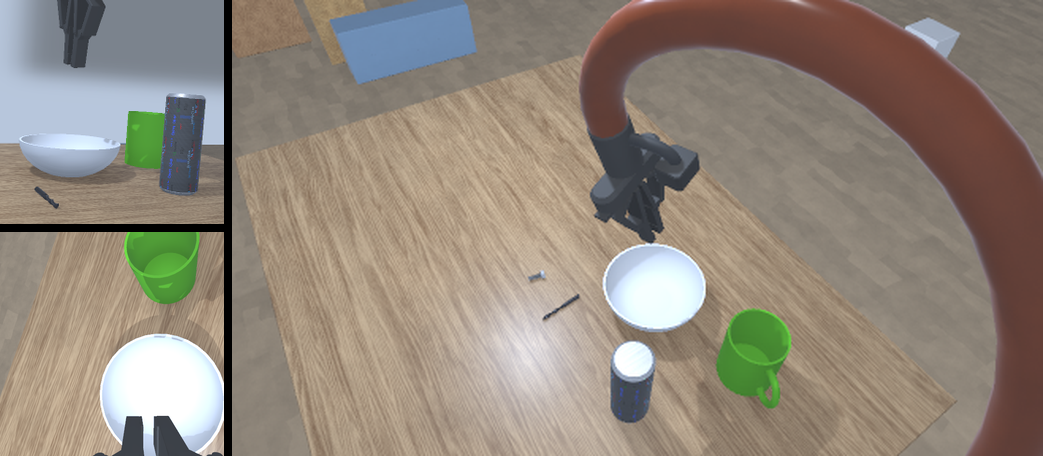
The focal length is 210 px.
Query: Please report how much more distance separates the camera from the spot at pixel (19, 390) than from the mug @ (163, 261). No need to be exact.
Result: approximately 7cm
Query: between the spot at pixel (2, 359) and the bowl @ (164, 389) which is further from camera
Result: the spot at pixel (2, 359)
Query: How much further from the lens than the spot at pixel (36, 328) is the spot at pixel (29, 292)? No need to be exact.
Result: approximately 91cm
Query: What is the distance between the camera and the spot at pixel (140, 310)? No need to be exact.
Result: approximately 33cm
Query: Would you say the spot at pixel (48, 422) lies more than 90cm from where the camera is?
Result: no
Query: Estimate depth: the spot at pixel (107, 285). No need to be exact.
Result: approximately 35cm
